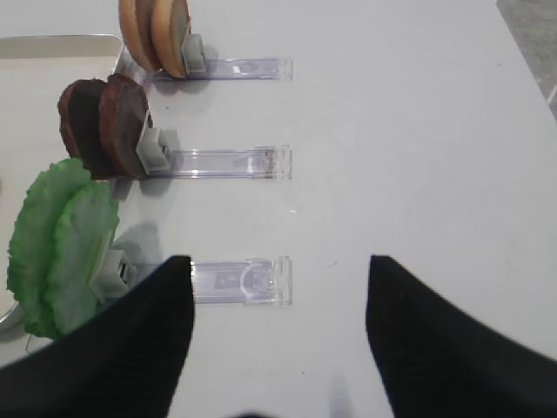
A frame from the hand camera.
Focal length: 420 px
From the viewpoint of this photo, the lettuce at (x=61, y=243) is 228 mm away.
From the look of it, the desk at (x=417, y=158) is 399 mm from the camera.
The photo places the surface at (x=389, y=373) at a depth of 104 mm.
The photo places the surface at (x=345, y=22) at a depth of 533 mm.
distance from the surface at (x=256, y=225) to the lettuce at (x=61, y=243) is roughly 156 mm
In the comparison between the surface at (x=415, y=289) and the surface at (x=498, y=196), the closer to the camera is the surface at (x=415, y=289).
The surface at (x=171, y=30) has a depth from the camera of 398 mm.
